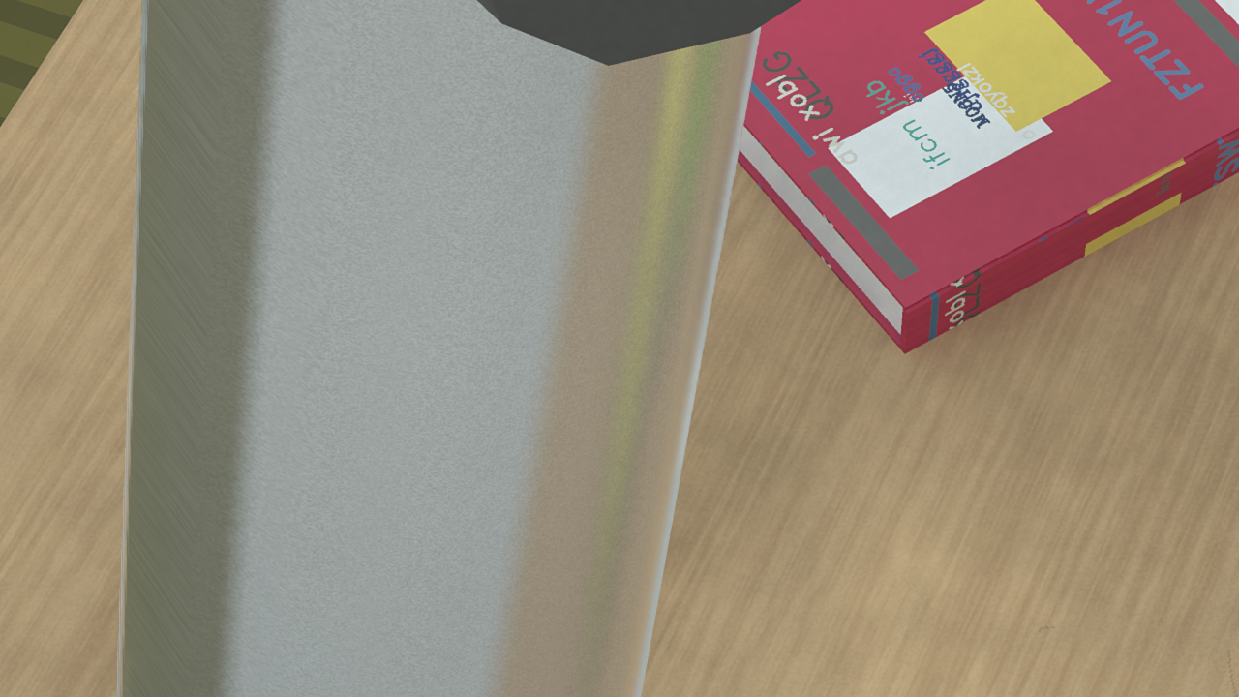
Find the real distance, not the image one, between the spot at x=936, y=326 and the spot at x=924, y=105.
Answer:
5.7 cm
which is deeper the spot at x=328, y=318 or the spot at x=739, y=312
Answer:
the spot at x=739, y=312
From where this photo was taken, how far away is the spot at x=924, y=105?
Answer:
106.6 cm
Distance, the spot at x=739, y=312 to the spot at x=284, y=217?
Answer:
56.6 cm
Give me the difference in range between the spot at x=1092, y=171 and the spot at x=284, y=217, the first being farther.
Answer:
56.5 cm
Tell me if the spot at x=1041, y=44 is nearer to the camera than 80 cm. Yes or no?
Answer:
no
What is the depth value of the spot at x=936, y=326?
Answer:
104.3 cm
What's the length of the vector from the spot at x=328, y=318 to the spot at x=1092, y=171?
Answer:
57.7 cm
